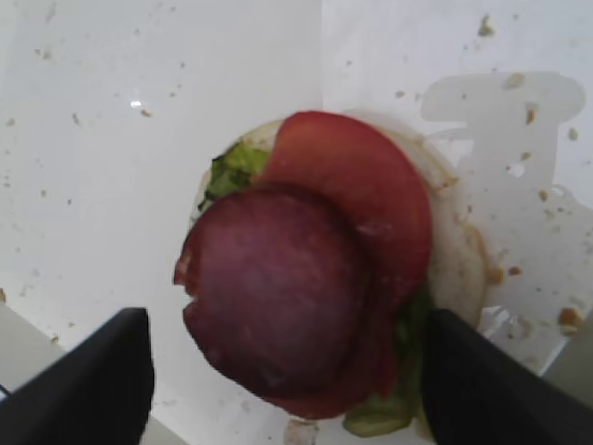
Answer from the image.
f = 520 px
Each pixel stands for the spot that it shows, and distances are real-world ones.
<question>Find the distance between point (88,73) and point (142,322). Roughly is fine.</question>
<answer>It comes to 11 centimetres.</answer>
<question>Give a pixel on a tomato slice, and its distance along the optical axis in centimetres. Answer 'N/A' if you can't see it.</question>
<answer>(371,178), 13 centimetres</answer>
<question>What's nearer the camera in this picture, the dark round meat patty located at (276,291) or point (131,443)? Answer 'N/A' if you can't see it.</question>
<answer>Point (131,443), I think.</answer>
